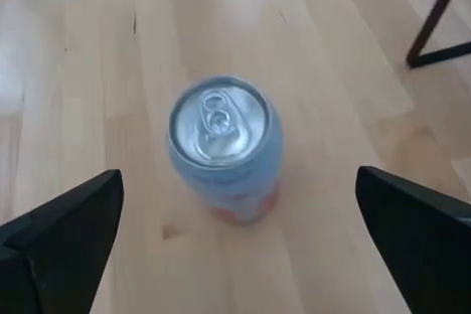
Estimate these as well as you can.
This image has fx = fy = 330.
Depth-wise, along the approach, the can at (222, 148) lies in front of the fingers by 6 centimeters.
